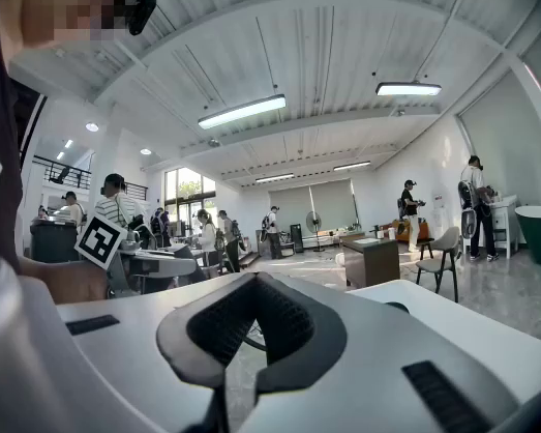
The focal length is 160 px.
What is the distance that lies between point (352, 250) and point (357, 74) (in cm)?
244.2

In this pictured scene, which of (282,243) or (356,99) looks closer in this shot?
(356,99)

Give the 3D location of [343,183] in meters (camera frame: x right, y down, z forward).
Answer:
(2.571, -1.086, 5.151)

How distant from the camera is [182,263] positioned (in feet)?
0.725

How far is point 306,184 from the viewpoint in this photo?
531.9cm

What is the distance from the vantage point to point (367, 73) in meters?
1.458

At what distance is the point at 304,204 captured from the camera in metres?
5.358

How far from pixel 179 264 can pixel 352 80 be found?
2.758 metres

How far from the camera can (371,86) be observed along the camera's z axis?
5.608 ft

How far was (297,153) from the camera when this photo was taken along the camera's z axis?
400.7 centimetres

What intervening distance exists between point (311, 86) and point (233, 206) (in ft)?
14.121

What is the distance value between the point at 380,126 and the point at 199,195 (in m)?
5.763

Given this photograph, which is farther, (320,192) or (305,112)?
(320,192)

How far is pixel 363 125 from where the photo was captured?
111.18 inches

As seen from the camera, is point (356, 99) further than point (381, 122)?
No

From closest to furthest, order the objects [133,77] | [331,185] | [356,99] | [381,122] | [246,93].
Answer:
[133,77] → [246,93] → [356,99] → [381,122] → [331,185]

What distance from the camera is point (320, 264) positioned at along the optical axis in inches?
153.02

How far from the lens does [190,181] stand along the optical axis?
523.8cm

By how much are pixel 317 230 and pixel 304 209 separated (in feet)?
2.724

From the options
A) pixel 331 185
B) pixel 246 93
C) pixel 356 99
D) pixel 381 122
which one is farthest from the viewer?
pixel 331 185

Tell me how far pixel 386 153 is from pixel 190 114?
5.182 m

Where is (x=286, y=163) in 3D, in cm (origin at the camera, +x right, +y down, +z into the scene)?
(47.8, -157.4, 446.7)

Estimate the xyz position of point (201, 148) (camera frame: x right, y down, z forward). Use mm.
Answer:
(-1384, -1345, 2756)
